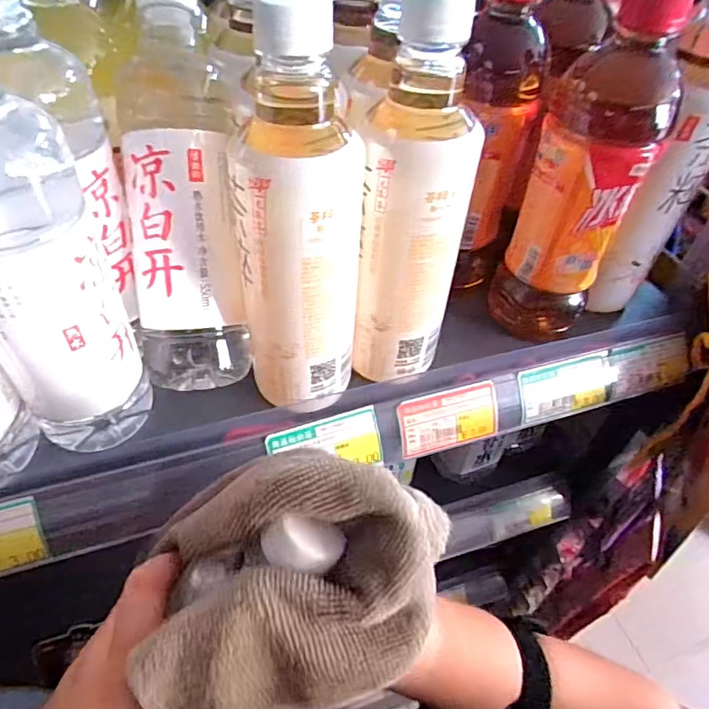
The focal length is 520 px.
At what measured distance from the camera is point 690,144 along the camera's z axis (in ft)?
1.025

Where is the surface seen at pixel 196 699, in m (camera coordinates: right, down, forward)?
(-0.057, 0.124, 0.188)

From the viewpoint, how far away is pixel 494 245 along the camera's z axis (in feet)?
1.271

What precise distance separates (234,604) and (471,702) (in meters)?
0.147

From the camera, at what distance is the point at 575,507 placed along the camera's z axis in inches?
28.15

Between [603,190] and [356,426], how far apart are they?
0.201 meters

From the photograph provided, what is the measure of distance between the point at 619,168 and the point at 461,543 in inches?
16.44

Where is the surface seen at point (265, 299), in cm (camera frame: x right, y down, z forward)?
(-4.5, -2.8, 26.3)

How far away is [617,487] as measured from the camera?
0.594m

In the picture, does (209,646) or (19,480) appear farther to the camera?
(19,480)

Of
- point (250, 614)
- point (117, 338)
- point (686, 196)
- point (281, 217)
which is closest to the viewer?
point (250, 614)

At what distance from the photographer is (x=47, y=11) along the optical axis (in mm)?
265

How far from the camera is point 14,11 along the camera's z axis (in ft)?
0.716

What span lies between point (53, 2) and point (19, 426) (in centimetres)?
22.9

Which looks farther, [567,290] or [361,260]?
[567,290]

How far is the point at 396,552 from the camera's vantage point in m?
0.183

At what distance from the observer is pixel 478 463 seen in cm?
53.5

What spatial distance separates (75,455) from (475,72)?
1.068 ft

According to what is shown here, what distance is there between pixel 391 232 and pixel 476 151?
56 mm

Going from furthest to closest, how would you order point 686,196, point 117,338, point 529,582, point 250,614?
point 529,582
point 686,196
point 117,338
point 250,614

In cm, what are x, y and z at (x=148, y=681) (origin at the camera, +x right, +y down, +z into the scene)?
(-7.4, 11.8, 18.7)

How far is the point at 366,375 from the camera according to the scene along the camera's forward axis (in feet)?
1.108

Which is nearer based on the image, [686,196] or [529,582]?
[686,196]
